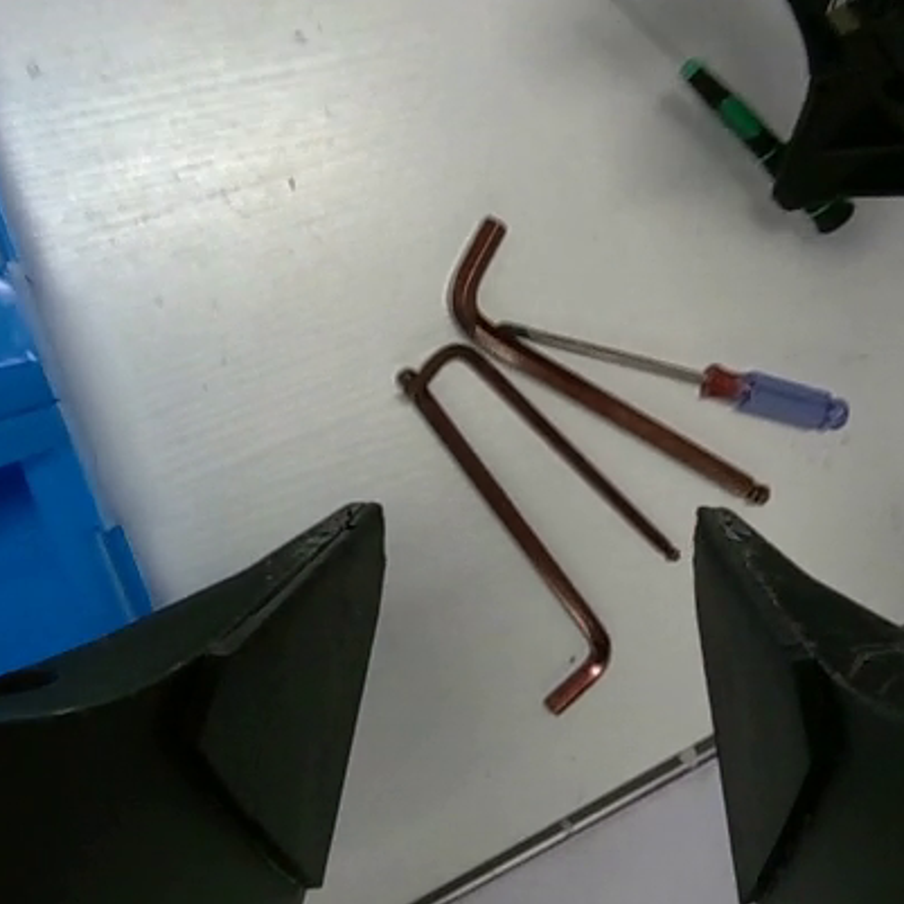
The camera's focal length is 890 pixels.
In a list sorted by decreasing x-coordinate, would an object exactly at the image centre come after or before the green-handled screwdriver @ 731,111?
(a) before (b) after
(b)

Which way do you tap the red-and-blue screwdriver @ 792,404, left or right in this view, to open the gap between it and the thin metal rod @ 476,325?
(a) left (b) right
(b)

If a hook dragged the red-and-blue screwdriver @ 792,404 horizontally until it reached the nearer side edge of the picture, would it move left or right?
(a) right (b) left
(a)

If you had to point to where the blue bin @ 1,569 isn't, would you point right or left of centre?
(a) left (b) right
(b)

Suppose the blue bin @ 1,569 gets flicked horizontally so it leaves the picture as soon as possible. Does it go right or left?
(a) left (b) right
(a)

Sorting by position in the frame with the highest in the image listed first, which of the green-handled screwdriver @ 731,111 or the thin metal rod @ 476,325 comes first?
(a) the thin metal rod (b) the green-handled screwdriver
(b)

